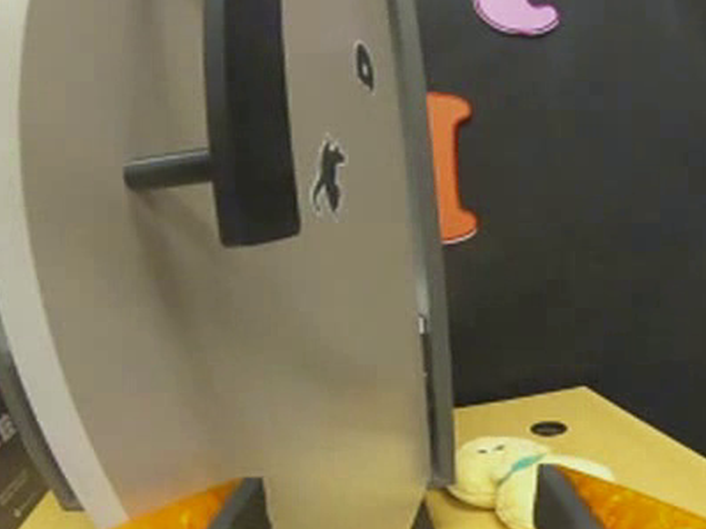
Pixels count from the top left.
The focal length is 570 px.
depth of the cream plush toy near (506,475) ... 68.6 centimeters
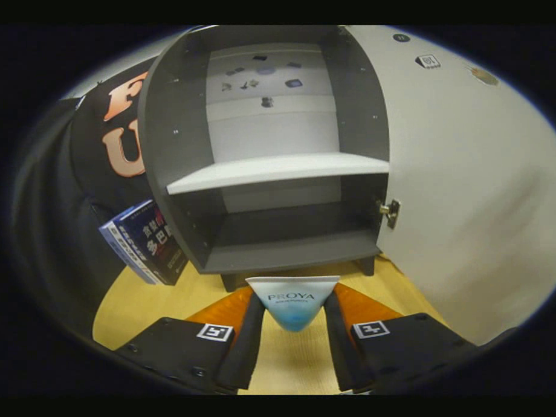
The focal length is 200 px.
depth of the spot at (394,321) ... 6.4 centimeters
